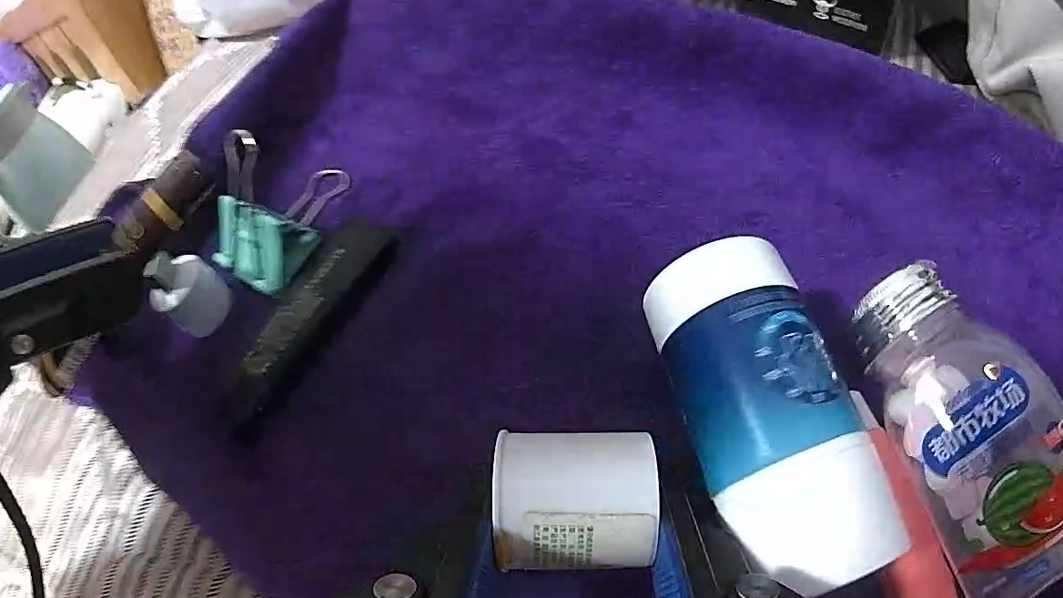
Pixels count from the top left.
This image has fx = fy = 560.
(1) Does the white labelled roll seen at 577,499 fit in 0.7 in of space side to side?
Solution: No
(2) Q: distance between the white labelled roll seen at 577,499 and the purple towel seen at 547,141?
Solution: The Euclidean distance from the white labelled roll seen at 577,499 to the purple towel seen at 547,141 measures 5.1 in.
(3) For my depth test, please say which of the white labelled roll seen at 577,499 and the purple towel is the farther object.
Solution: Checking the white labelled roll seen at 577,499 against the purple towel, the farther from the camera turns out to be the purple towel.
